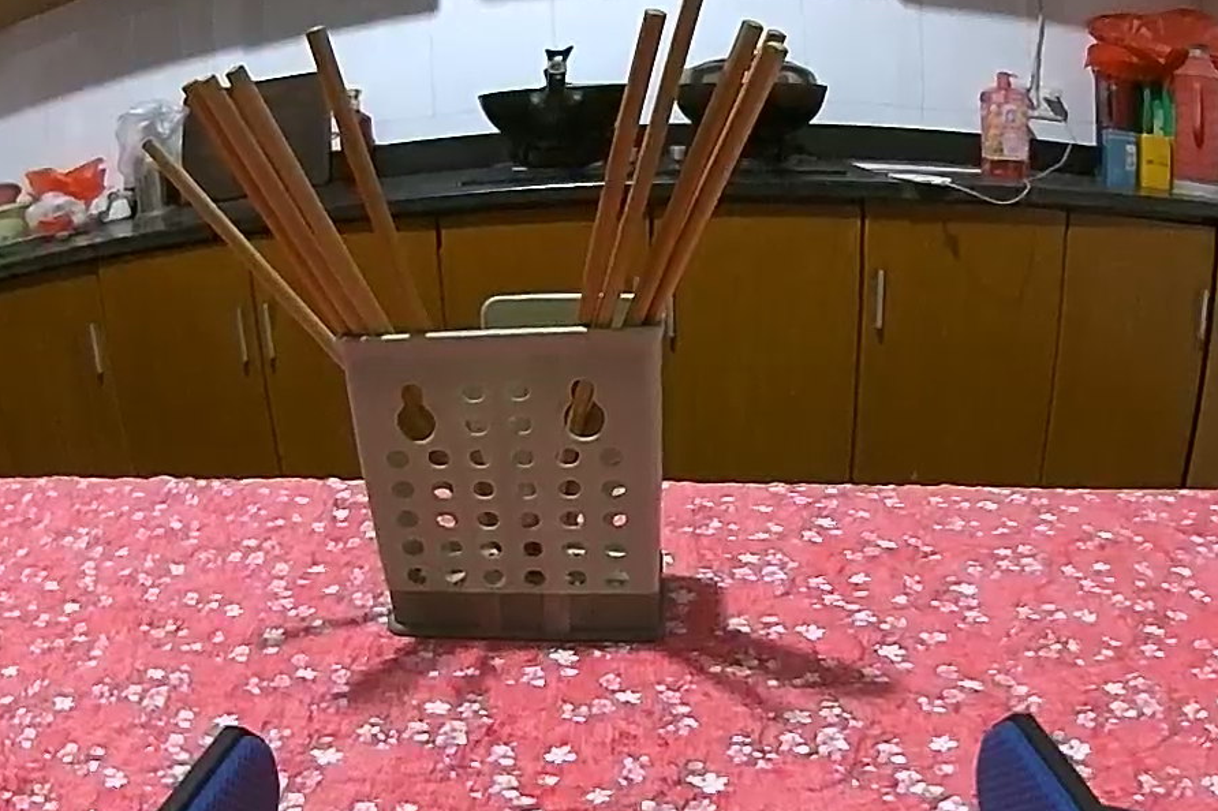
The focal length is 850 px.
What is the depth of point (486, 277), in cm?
148.5
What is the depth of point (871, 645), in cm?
37.3
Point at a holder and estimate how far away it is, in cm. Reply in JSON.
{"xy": [520, 527], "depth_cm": 36.4}
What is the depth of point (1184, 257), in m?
1.42
